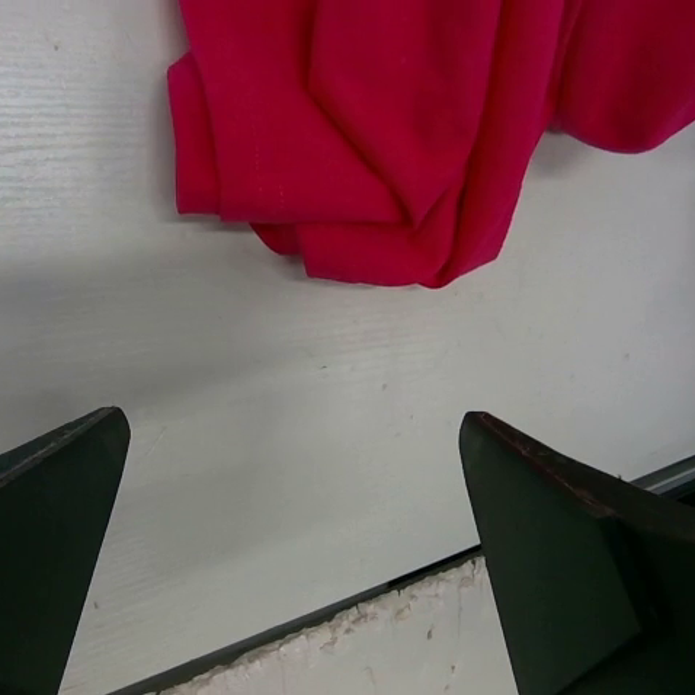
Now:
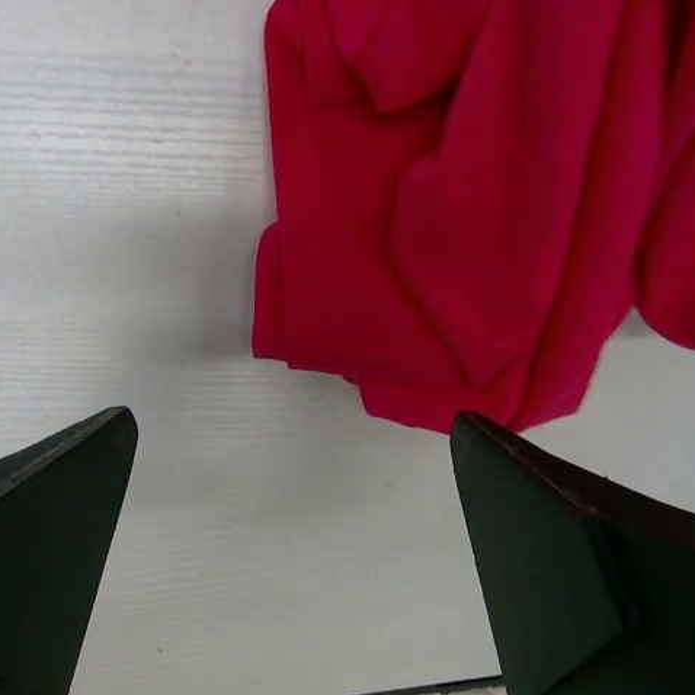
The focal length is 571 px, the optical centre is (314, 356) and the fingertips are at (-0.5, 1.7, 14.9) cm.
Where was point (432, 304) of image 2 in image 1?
[361, 134]
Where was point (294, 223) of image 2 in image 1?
[211, 48]
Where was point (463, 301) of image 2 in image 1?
[391, 129]
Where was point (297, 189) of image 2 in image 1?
[202, 15]
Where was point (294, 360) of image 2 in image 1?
[229, 210]
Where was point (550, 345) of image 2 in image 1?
[475, 173]
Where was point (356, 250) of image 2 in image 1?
[277, 82]
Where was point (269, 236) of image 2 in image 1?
[176, 70]
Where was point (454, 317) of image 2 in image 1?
[384, 146]
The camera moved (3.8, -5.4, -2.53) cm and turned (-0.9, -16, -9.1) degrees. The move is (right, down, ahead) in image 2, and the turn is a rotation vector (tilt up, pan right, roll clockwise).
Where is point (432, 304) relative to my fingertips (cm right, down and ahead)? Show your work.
Same point in image 1: (361, 134)
Lens distortion: small
Corrected for the turn = (361, 134) rotated by (0.9, 16, 9.1) degrees = (570, 131)
Disparity in y = 131 - 304 = -173 px
Pixels from centre = 131 - 356 = -225 px
Depth = (focal length × move down - pixels from centre × move ahead) / disparity = (571 × (-5.4) - (-225) × (-2.53)) / (-173) = (-3083.4 - 569.25) / (-173) = -3652.65 / (-173) = 21.1 cm
Right of the camera = (x - centre x) × depth / focal length = (432 - 314) × 21.1 / 571 = 4.4 cm
Down from the camera = (y - centre y) × depth / focal length = (304 - 356) × 21.1 / 571 = -1.9 cm
Offset = (right, down, depth) - fingertips = (4.4, -1.9, 21.1) - (-0.5, 1.7, 14.9) = (4.9, -3.6, 6.2) cm
Between the fingers? no
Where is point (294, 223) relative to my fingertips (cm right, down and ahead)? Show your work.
Same point in image 1: (211, 48)
Lens distortion: small
Corrected for the turn = (211, 48) rotated by (0.9, 16, 9.1) degrees = (422, 36)
Disparity in y = 36 - 223 = -187 px
Pixels from centre = 36 - 356 = -320 px
Depth = (focal length × move down - pixels from centre × move ahead) / disparity = (571 × (-5.4) - (-320) × (-2.53)) / (-187) = (-3083.4 - 809.6) / (-187) = -3893 / (-187) = 20.8 cm
Right of the camera = (x - centre x) × depth / focal length = (294 - 314) × 20.8 / 571 = -0.7 cm
Down from the camera = (y - centre y) × depth / focal length = (223 - 356) × 20.8 / 571 = -4.8 cm
Offset = (right, down, depth) - fingertips = (-0.7, -4.8, 20.8) - (-0.5, 1.7, 14.9) = (-0.2, -6.5, 5.9) cm
Between the fingers? no
